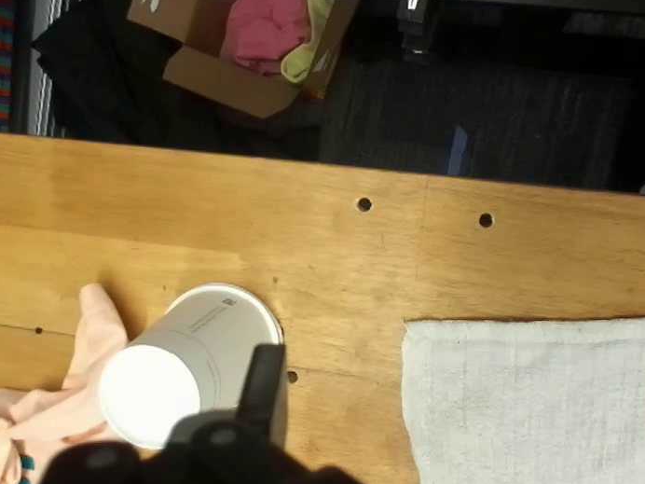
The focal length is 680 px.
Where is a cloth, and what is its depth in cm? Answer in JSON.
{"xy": [267, 29], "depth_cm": 116.4}
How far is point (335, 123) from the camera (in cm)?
130.3
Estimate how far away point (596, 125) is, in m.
1.220
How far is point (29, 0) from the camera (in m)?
1.328
